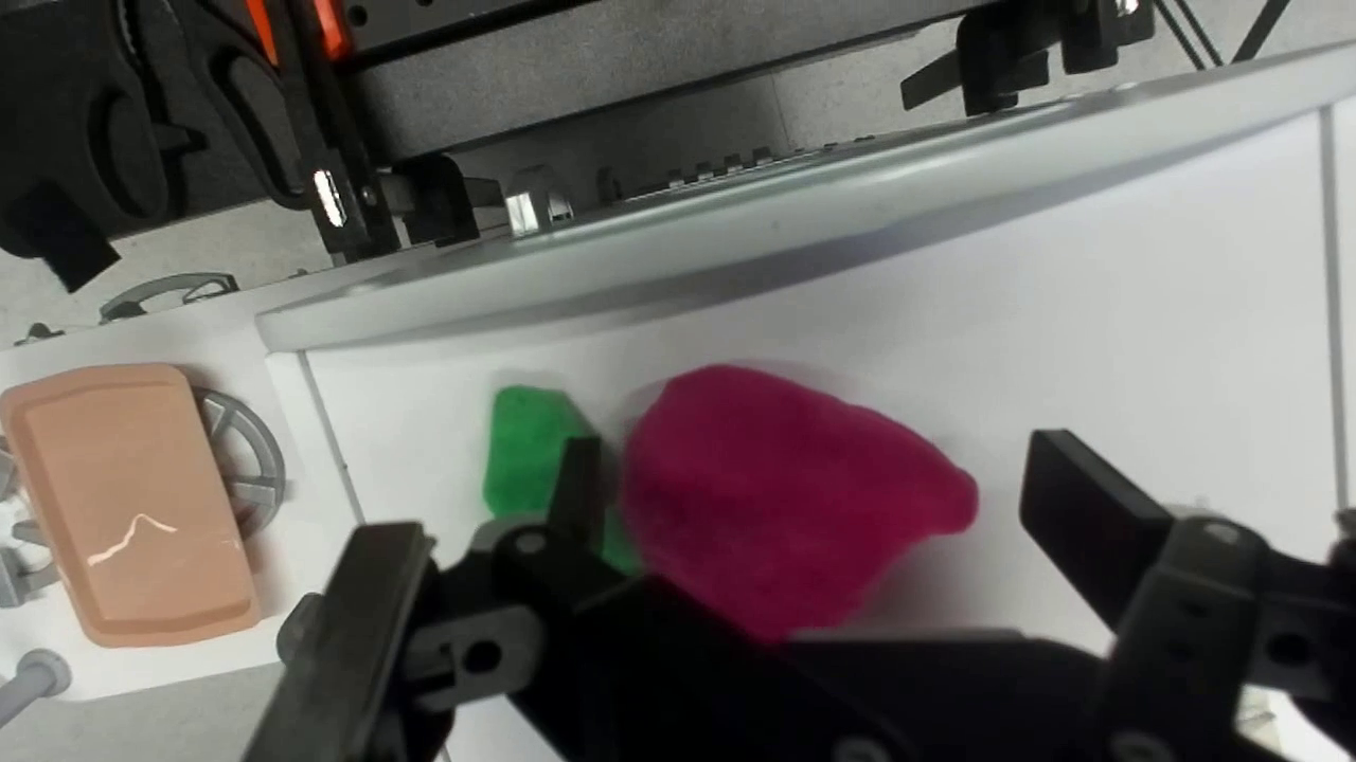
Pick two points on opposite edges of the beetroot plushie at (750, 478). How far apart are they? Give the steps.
Physical size: about 5.8 cm
Edges: (647, 410), (888, 570)
Apparent size = sqrt((888 - 647)^2 + (570 - 410)^2) = 289 px
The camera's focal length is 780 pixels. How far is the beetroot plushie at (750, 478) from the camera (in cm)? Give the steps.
Depth = focal length * physical size / apparent size = 780 * 5.8 / 289 = 15.7 cm
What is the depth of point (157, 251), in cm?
103.1
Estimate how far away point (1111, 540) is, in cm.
12.5
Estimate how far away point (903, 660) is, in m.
0.088
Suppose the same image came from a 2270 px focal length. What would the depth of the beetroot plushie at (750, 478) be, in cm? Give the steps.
Depth = focal length * physical size / apparent size = 2270 * 5.8 / 289 = 45.6 cm
